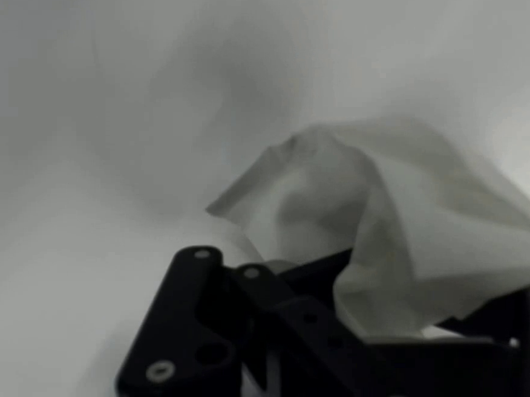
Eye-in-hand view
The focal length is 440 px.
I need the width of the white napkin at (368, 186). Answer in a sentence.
The estimated width of the white napkin at (368, 186) is 8.2 cm.
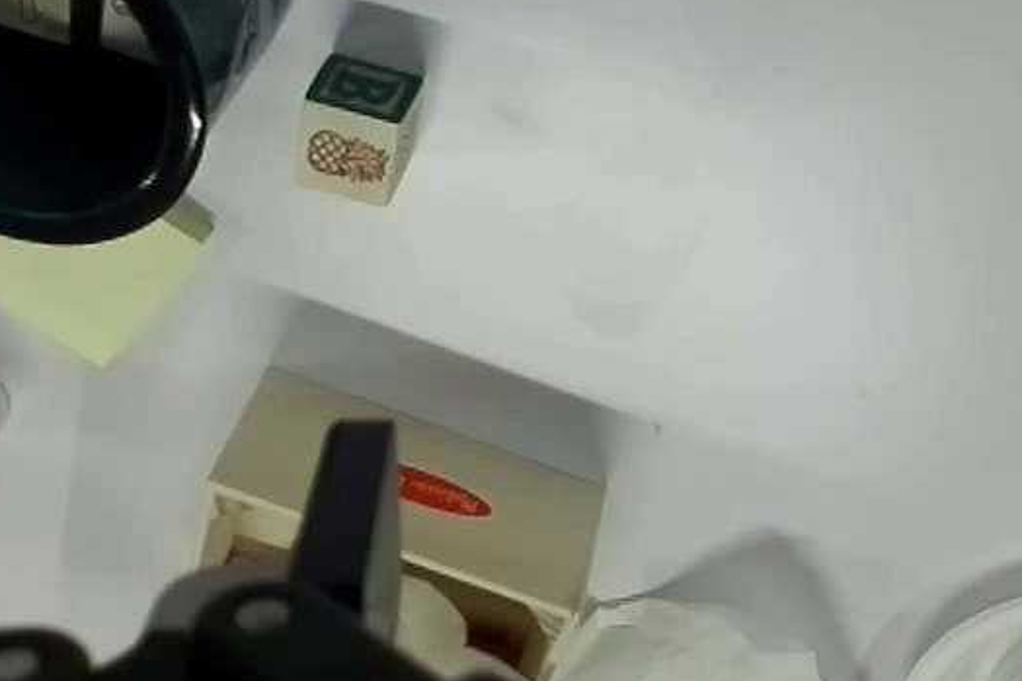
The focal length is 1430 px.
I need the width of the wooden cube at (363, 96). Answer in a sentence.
The estimated width of the wooden cube at (363, 96) is 3.3 cm.
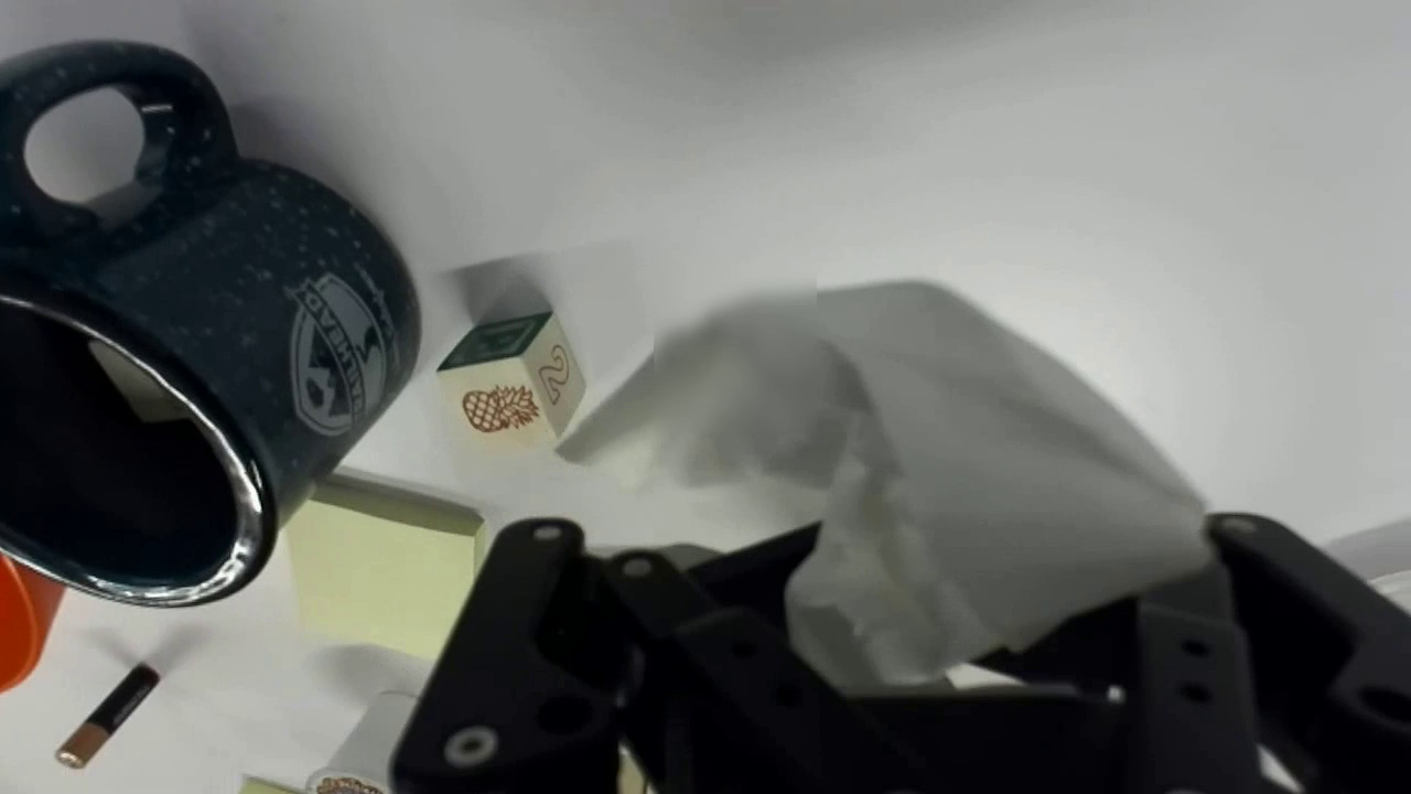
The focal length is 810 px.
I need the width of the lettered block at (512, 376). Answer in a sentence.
The estimated width of the lettered block at (512, 376) is 4.3 cm.
